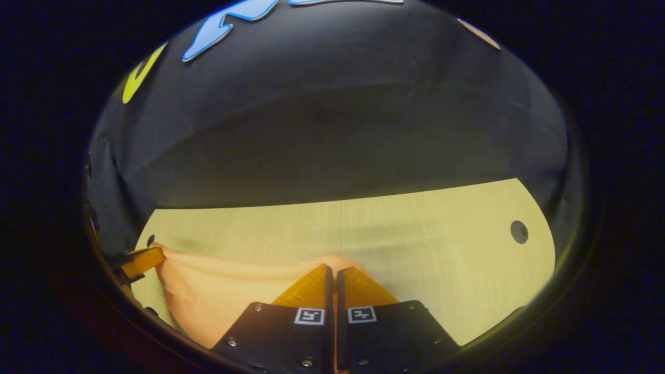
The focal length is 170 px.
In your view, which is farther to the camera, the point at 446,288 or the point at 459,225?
the point at 459,225

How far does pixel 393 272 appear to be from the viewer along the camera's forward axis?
0.586 ft

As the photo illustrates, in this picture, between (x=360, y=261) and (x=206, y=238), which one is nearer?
(x=360, y=261)

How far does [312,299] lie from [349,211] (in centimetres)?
20.5

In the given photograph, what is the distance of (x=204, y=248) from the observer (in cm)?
23.9

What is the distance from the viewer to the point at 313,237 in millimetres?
245

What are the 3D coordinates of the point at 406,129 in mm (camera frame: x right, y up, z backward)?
(107, 102, -211)

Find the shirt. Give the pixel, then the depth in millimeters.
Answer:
[223,296], 156 millimeters

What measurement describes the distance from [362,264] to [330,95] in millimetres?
255

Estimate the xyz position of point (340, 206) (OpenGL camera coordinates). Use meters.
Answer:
(0.013, -0.031, -0.289)

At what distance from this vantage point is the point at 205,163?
0.836ft

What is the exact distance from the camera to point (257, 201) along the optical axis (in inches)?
12.32

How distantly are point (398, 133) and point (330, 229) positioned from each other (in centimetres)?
19.4

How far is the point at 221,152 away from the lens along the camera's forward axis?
0.792ft

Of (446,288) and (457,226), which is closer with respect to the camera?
(446,288)

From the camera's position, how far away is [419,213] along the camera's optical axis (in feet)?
0.81

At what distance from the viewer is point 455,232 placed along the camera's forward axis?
200mm

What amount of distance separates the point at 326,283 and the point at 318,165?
197 mm
